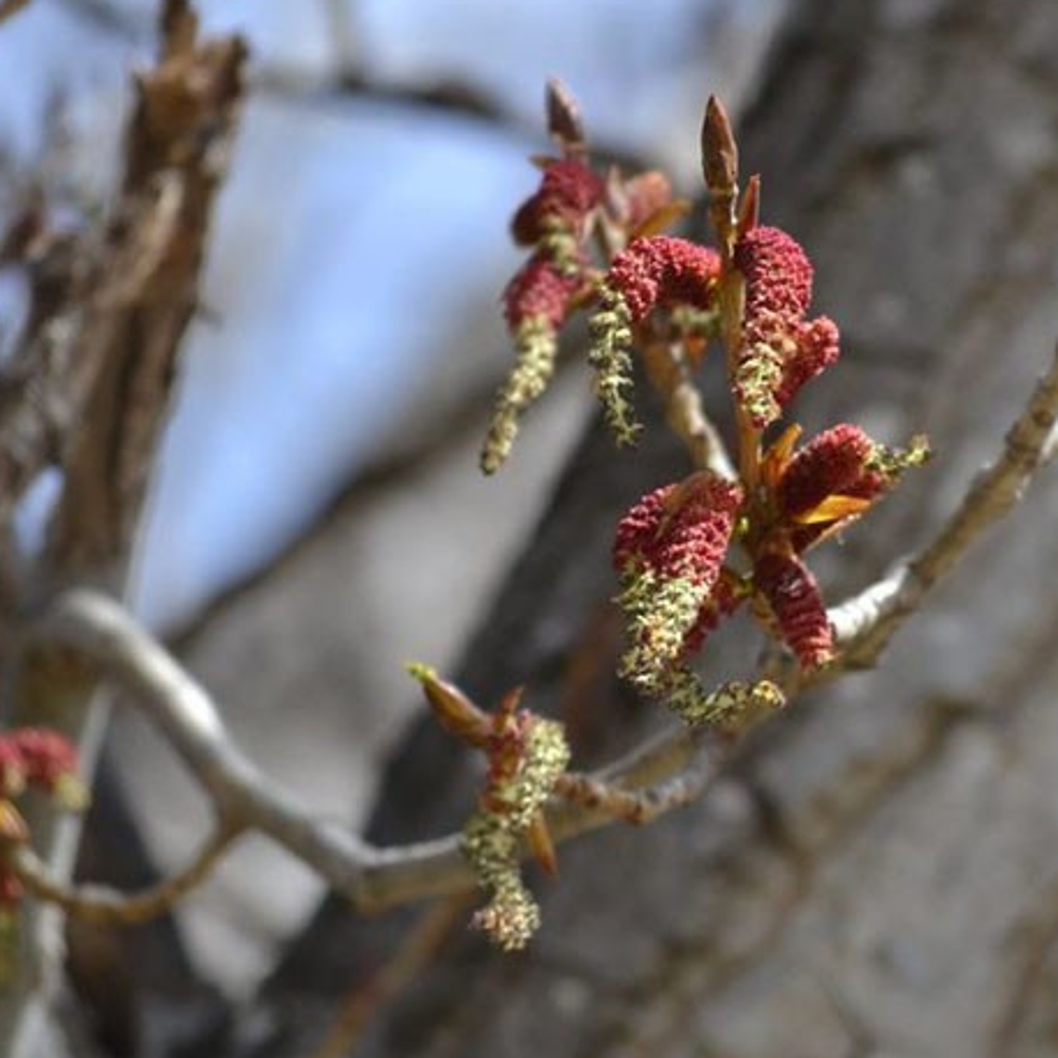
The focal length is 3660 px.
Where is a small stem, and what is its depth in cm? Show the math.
Pixel: (119, 899)
Edges: (33, 894), (216, 869)
Size in the image = √((216 − 33)² + (894 − 869)²) = 185 px
True size ≈ 3.0 cm
Distance from the camera = focal length × true size ÷ size in the image = 3660 × 3.0 ÷ 185 = 59.4 cm
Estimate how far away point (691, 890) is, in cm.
75.0
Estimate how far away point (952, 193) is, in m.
0.793
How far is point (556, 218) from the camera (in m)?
0.498
